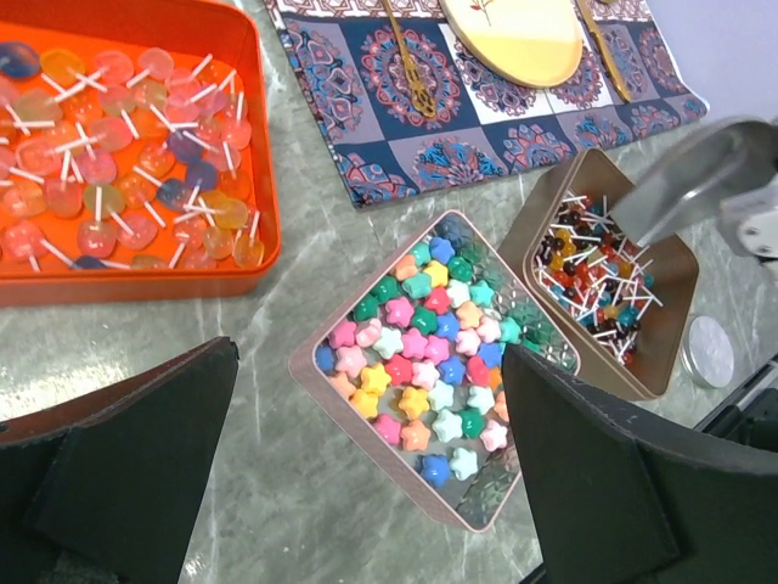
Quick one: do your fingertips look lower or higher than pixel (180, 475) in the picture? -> higher
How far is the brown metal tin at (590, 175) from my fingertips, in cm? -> 43
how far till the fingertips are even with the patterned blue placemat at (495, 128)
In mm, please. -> 357
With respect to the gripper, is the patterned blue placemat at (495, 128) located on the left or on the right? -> right
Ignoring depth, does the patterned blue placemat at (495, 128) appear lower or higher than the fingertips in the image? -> higher
